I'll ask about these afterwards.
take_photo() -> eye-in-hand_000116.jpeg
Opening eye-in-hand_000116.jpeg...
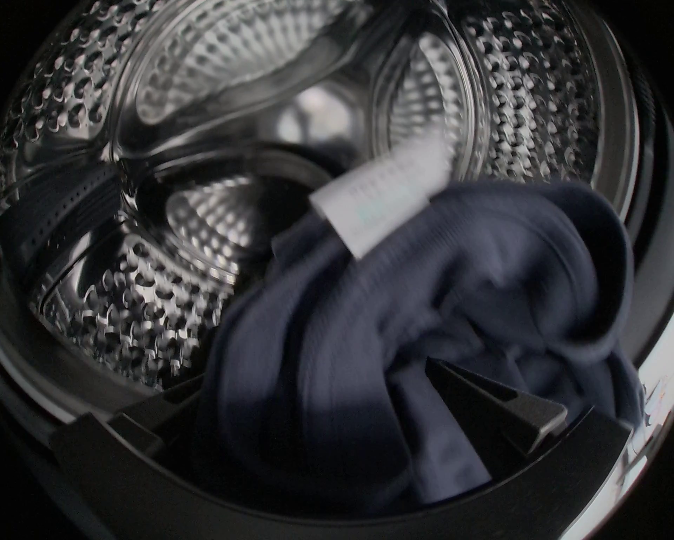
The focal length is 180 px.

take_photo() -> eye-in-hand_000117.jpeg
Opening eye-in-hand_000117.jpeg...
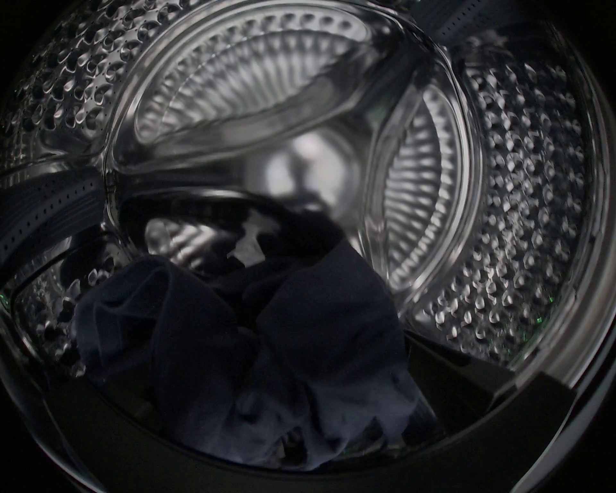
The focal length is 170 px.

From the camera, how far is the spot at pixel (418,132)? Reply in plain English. The spot at pixel (418,132) sits 14.1 centimetres from the camera.
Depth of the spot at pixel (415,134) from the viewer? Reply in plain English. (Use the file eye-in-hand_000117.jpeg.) The camera depth at the spot at pixel (415,134) is 14.0 centimetres.
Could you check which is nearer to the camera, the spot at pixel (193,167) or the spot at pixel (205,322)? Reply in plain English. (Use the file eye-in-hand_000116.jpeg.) Of the spot at pixel (193,167) and the spot at pixel (205,322), the lower depth value goes to the spot at pixel (193,167).
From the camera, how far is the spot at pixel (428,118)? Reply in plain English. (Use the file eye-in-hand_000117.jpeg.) From where the picture was taken, the spot at pixel (428,118) is about 14.0 centimetres away.
